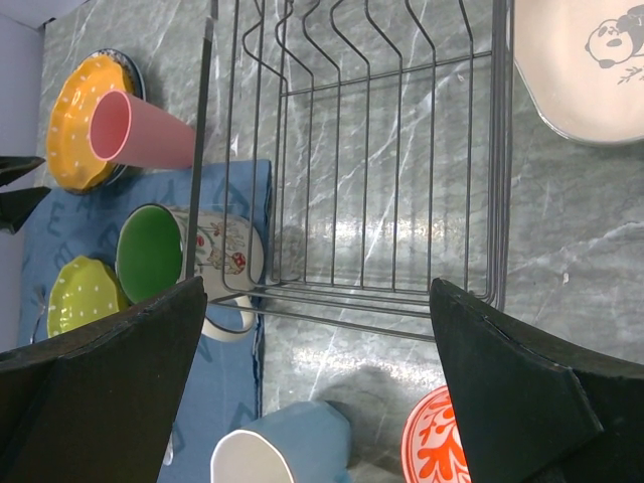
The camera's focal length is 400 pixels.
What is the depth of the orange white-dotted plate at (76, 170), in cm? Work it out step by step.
True size ≈ 19.8 cm
Edges: (70, 190), (105, 54)
Apparent size = √((105 - 70)² + (190 - 54)²) = 140 px
Distance = focal length · true size / apparent size = 400 · 19.8 / 140 = 56.6 cm
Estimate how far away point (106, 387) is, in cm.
8.5
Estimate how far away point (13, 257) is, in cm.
71.9
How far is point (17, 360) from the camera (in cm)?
7.2
